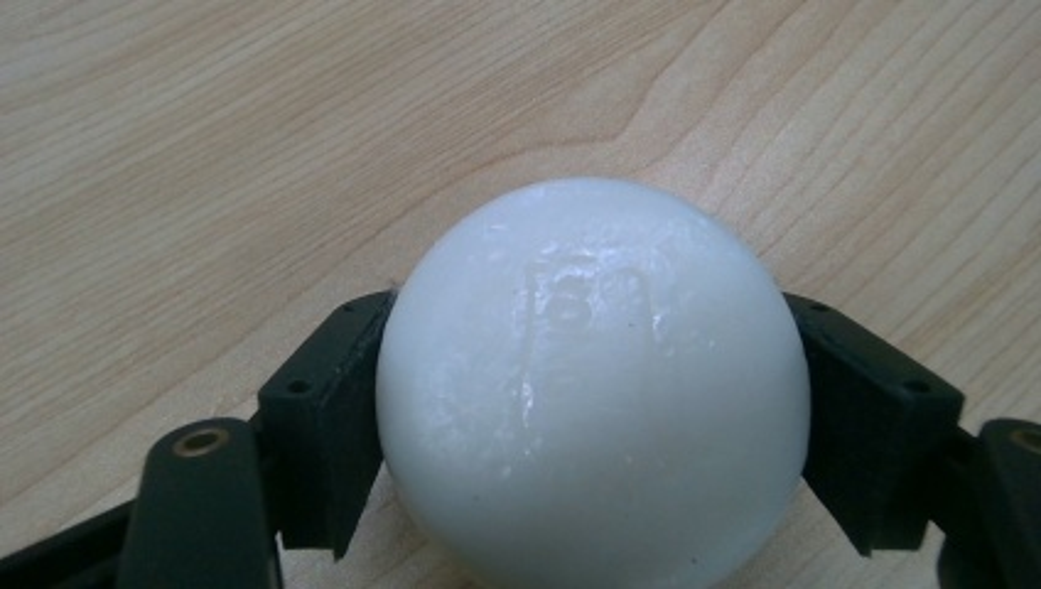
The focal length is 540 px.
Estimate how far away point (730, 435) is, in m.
0.068
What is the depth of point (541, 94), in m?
0.125
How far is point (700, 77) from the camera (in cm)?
12.5
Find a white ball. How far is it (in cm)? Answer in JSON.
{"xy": [595, 381], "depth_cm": 6.7}
